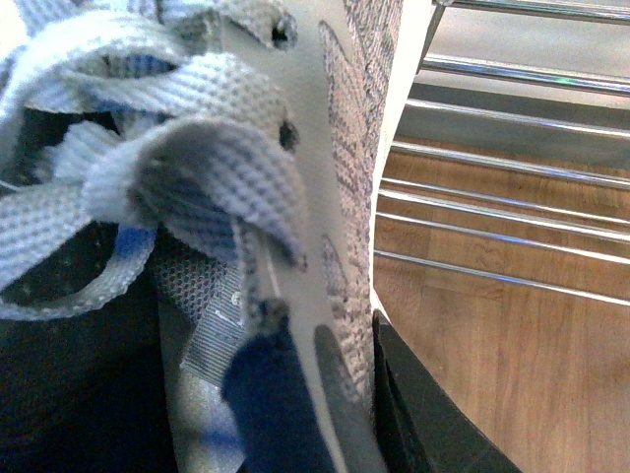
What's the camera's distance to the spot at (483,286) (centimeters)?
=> 58.4 cm
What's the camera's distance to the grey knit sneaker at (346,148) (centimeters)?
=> 7.9 cm
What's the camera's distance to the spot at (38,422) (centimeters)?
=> 7.8 cm
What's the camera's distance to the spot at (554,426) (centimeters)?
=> 50.5 cm
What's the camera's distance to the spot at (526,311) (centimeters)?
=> 56.7 cm
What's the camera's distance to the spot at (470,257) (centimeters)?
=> 60.2 cm
